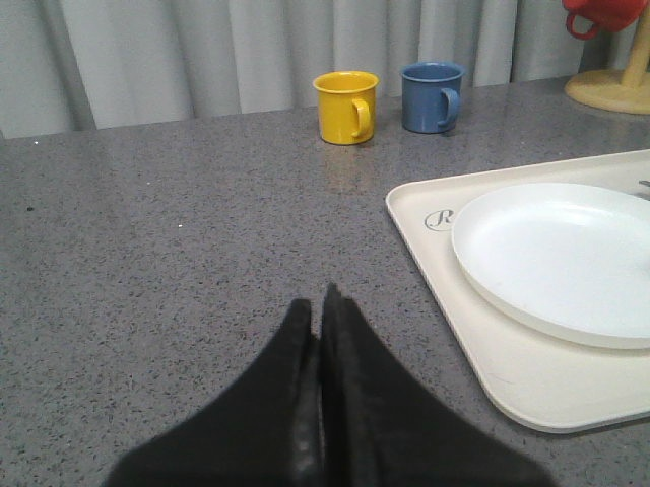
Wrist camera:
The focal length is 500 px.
Determine whether point [480, 267] is located at a distance greater than 0.53 m from the camera.
A. Yes B. No
B
Check if point [463, 38] is closer to camera than point [85, 174].
A. No B. Yes
A
Who's closer to the camera, point [609, 325] or point [315, 412]?
A. point [315, 412] B. point [609, 325]
A
Using depth, how far is point [85, 174] from point [407, 25]?
A. 0.46 m B. 0.13 m C. 0.24 m
A
